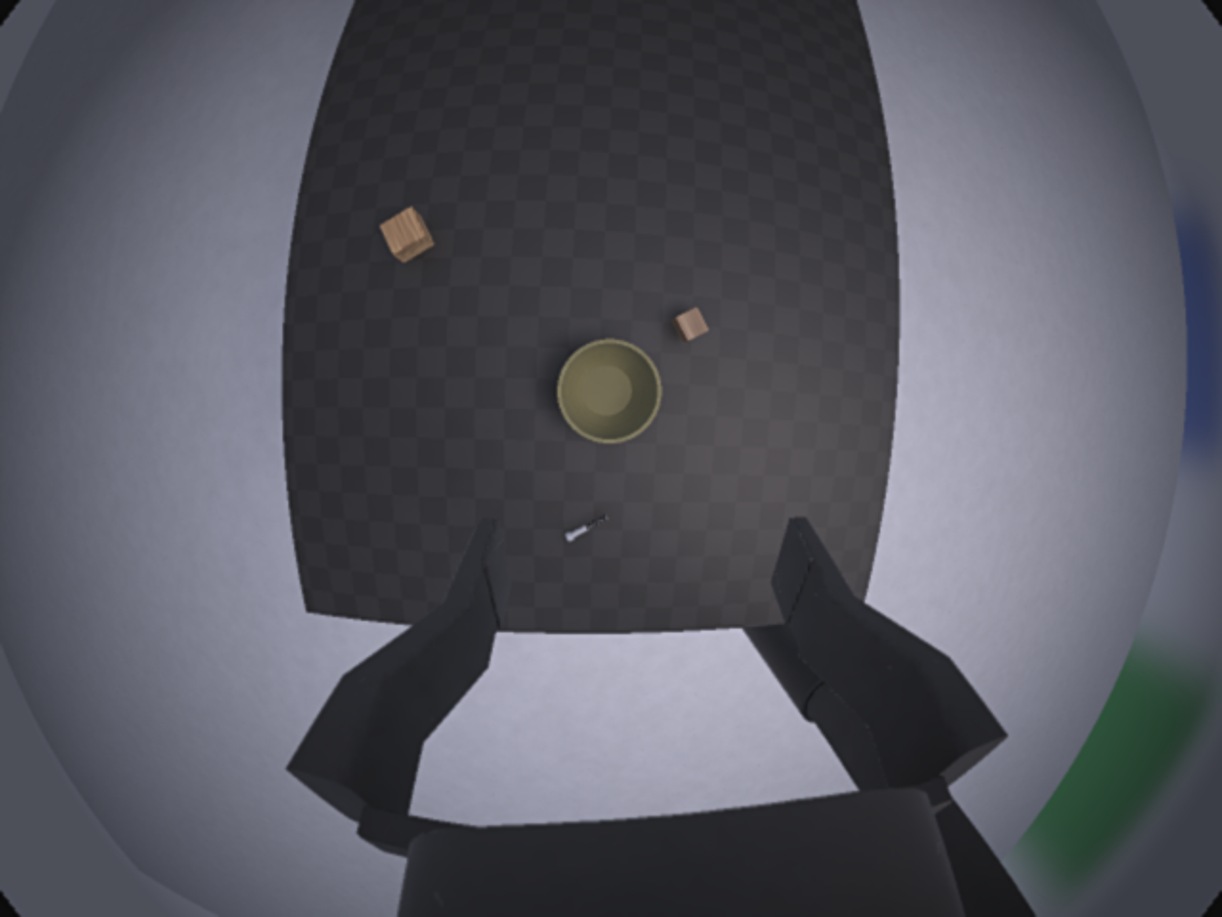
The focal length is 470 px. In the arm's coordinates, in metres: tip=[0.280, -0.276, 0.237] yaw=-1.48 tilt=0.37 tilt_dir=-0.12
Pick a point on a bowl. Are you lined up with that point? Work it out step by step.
Bowl: pixel (610, 390)
Going straight down, the gripper lands at: (588, 427)
Offset right in the picture ≈ 0.020 m
Offset up in the picture ≈ 0.032 m
Picture right, in the arm's axes = (cos(yaw), sin(yaw)) = (cos(-1.48), sin(-1.48)) = (0.091, -0.996)
Picture up, in the arm's axes = (-sin(yaw), cos(yaw)) = (0.996, 0.091)
Move = offset right × picture right + offset up × picture up = 0.020 × (0.091, -0.996) + 0.032 × (0.996, 0.091) = (0.034, -0.017) m
Target = tip + move = (0.280, -0.276) + (0.034, -0.017) = (0.314, -0.293) m
Distance to move = √(0.034² + (-0.017)²) = 0.038 m
Lined up (within 0.02 m)? 0.038 ≥ 0.02, so no
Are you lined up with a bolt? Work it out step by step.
Bolt: pixel (585, 528)
Going straight down, the gripper lands at: (588, 427)
Offset right in the picture ≈ -0.003 m
Offset up in the picture ≈ -0.098 m
Picture right, in the arm's axes = (cos(yaw), sin(yaw)) = (cos(-1.48), sin(-1.48)) = (0.091, -0.996)
Picture up, in the arm's axes = (-sin(yaw), cos(yaw)) = (0.996, 0.091)
Move = offset right × picture right + offset up × picture up = -0.003 × (0.091, -0.996) + (-0.098) × (0.996, 0.091) = (-0.098, -0.006) m
Target = tip + move = (0.280, -0.276) + (-0.098, -0.006) = (0.182, -0.282) m
Distance to move = √((-0.098)² + (-0.006)²) = 0.098 m
Lined up (within 0.02 m)? 0.098 ≥ 0.02, so no
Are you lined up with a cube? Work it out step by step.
Cube: pixel (407, 234)
Going straight down, the gripper lands at: (588, 427)
Offset right in the picture ≈ -0.164 m
Offset up in the picture ≈ 0.179 m
Picture right, in the arm's axes = (cos(yaw), sin(yaw)) = (cos(-1.48), sin(-1.48)) = (0.091, -0.996)
Picture up, in the arm's axes = (-sin(yaw), cos(yaw)) = (0.996, 0.091)
Move = offset right × picture right + offset up × picture up = -0.164 × (0.091, -0.996) + 0.179 × (0.996, 0.091) = (0.163, 0.180) m
Target = tip + move = (0.280, -0.276) + (0.163, 0.180) = (0.443, -0.096) m
Distance to move = √(0.163² + 0.180²) = 0.243 m
Lined up (within 0.02 m)? 0.243 ≥ 0.02, so no
